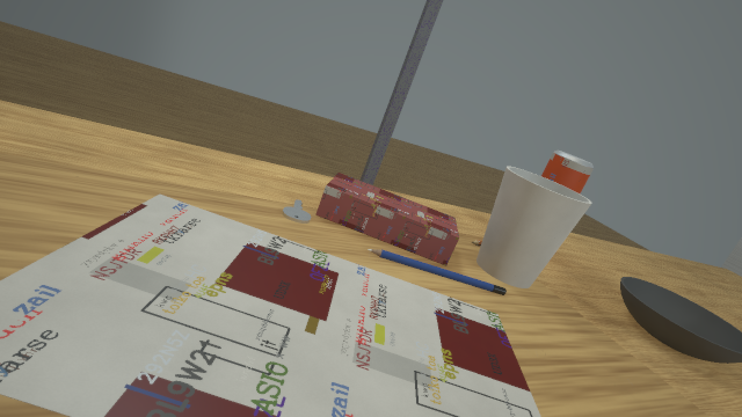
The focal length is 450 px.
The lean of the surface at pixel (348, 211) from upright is 0 deg.
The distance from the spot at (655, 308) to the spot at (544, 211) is 228 mm.
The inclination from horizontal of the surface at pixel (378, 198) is 1 deg.
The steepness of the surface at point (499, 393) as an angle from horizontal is 0 deg.
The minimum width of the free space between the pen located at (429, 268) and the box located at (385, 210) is 23 mm.
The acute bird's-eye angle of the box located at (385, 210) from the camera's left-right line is 7 deg.
